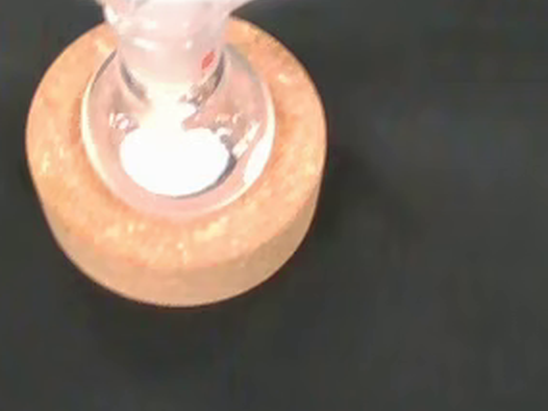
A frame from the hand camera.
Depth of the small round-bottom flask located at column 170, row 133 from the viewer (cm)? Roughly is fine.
30 cm.
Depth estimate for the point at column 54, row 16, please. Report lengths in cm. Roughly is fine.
36 cm.
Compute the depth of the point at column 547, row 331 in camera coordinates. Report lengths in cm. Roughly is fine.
33 cm.
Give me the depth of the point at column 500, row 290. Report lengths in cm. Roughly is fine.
33 cm.
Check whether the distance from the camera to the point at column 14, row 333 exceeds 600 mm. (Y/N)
N.
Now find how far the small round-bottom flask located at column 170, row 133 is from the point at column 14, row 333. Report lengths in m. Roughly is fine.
0.07 m.
